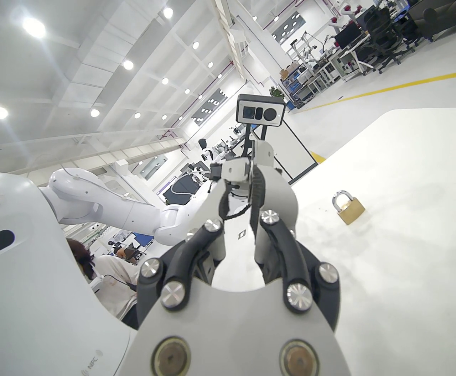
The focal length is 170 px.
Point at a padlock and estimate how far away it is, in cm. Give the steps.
Position in the image: (350, 212)
Endpoints: (337, 213), (355, 198)
Span in pixels = sqrt((355 - 337)**2 + (213 - 198)**2) = 23 px
Real span ~ 4.3 cm
Depth = focal length * real span / span in pixels = 170 * 4.3 / 23 = 31.8 cm
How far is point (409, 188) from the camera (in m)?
0.271
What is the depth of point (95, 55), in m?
2.699
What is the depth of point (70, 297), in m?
0.261
